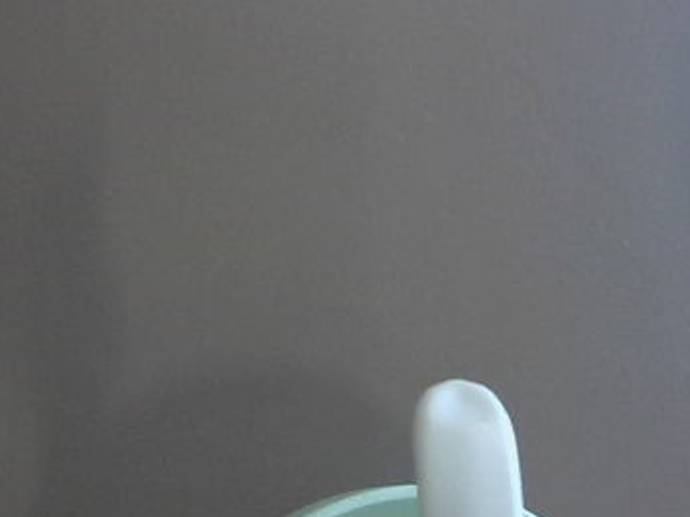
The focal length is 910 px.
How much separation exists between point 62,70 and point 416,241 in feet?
0.386

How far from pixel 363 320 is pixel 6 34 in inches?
5.20

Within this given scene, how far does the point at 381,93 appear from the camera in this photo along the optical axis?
11.46 inches

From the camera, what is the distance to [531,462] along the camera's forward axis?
11.94 inches

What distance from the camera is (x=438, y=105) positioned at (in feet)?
0.973

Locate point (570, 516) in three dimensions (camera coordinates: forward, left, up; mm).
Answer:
(307, -76, -86)

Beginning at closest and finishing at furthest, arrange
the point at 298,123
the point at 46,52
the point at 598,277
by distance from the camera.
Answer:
the point at 46,52
the point at 298,123
the point at 598,277

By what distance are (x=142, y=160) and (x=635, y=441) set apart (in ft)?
0.623

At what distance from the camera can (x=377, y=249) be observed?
289 millimetres

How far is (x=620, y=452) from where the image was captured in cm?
31.4

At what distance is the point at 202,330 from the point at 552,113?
138 mm

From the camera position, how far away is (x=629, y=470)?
314mm

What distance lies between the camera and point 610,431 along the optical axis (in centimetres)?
31.3

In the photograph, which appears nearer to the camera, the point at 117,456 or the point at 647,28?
the point at 117,456

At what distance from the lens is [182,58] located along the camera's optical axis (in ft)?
0.897

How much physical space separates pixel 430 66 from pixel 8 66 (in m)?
0.127

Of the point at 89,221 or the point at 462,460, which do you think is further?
the point at 89,221

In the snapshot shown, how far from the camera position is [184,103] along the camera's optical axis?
273 mm

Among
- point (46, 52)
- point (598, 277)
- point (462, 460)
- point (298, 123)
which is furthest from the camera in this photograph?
point (598, 277)

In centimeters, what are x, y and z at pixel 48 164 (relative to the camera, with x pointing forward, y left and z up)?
(26.2, 8.3, 2.6)

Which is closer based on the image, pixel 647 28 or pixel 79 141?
pixel 79 141

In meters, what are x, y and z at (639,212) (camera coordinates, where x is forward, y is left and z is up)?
(0.319, -0.105, 0.016)

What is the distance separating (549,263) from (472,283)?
1.17 inches
